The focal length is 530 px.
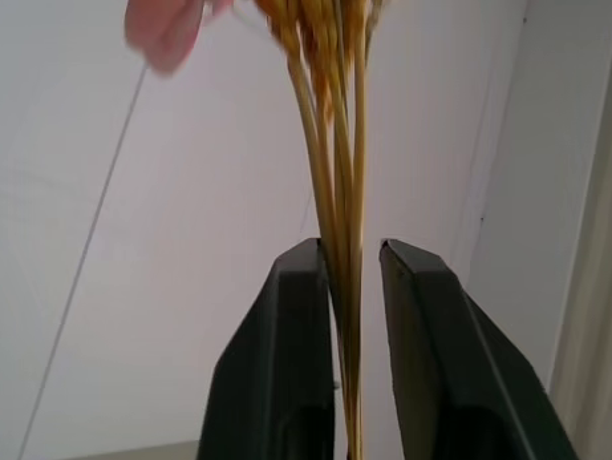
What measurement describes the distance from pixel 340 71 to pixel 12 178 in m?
0.507

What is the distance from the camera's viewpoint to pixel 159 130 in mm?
644

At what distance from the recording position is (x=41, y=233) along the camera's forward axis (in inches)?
21.48

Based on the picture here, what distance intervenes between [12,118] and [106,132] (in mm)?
106

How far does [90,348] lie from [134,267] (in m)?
0.109

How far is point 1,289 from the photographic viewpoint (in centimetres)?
52.0

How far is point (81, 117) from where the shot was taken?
1.827 feet

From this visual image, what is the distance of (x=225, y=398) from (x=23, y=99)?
53.5 cm

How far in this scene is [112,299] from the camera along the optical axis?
2.076 feet

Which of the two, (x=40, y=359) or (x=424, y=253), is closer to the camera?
(x=424, y=253)

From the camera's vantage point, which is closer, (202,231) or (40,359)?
(40,359)

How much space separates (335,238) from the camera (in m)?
0.091

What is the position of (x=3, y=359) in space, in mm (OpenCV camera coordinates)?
(-314, 135, 533)

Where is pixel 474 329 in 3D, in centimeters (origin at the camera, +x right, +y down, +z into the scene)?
(2.2, 1.3, 6.9)

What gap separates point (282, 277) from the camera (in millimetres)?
80

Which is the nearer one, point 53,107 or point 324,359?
point 324,359

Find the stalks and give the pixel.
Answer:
(341, 243)

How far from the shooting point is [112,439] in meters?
0.671
